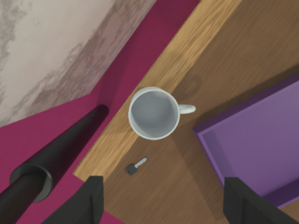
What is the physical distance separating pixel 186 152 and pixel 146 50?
888 millimetres

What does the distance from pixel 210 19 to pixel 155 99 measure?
0.20 metres

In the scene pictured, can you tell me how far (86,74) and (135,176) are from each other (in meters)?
0.52

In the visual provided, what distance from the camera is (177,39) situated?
393mm

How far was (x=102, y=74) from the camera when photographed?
1177 mm

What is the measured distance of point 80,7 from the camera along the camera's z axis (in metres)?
0.38

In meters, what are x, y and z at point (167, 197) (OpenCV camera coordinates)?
(0.041, 0.195, 0.455)

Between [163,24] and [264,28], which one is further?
[163,24]

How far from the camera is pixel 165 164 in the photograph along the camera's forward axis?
17.33 inches

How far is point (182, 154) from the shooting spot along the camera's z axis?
1.437 ft

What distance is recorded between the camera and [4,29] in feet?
0.80

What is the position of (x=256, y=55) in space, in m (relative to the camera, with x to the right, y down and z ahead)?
(0.223, -0.119, 0.408)

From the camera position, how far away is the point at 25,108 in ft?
1.55

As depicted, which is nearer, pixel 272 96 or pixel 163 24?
pixel 272 96

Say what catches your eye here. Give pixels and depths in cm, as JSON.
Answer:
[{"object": "tray", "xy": [272, 139], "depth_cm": 44.2}, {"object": "mug", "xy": [155, 113], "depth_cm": 41.3}, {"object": "key", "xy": [134, 167], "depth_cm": 43.3}]

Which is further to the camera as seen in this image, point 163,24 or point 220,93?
point 163,24

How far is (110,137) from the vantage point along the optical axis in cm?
42.2

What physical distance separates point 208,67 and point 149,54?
0.84m
